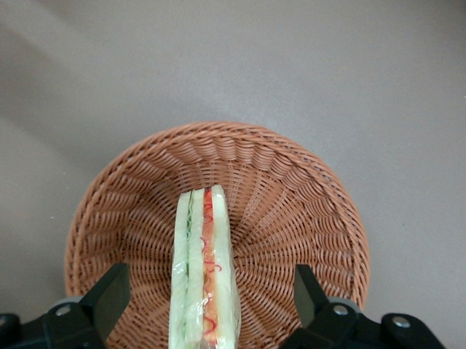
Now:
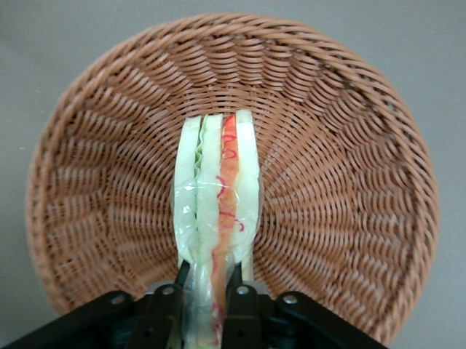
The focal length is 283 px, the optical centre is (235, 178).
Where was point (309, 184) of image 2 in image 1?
[277, 231]
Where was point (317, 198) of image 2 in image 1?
[284, 242]
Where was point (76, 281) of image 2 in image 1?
hidden
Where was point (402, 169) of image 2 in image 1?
[339, 219]
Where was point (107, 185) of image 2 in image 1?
[122, 243]
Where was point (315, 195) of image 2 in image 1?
[282, 240]
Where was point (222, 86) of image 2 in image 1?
[206, 162]
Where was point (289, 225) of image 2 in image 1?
[264, 263]
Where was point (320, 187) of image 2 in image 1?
[286, 233]
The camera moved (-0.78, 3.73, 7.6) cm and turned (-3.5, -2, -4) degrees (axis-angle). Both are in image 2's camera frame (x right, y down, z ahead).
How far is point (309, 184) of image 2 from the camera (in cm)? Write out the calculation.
Match in image 1: (277, 231)
Lens distortion: small
Without the rotation = (277, 231) rotated by (3.5, 2, 4) degrees = (283, 217)
Shift in y = 217 - 184 = 33 px
Pixels from centre = 217 - 178 = 39 px
Depth = (focal length × move down - pixels from centre × move ahead) / shift = (283 × 3.73 - 39 × 7.6) / 33 = (1055.59 - 296.4) / 33 = 759.19 / 33 = 23.0 cm
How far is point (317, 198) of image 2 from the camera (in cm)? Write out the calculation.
Match in image 1: (284, 242)
Lens distortion: small
Without the rotation = (284, 242) rotated by (3.5, 2, 4) degrees = (290, 228)
Shift in y = 228 - 198 = 30 px
Pixels from centre = 228 - 178 = 50 px
Depth = (focal length × move down - pixels from centre × move ahead) / shift = (283 × 3.73 - 50 × 7.6) / 30 = (1055.59 - 380) / 30 = 675.59 / 30 = 22.5 cm
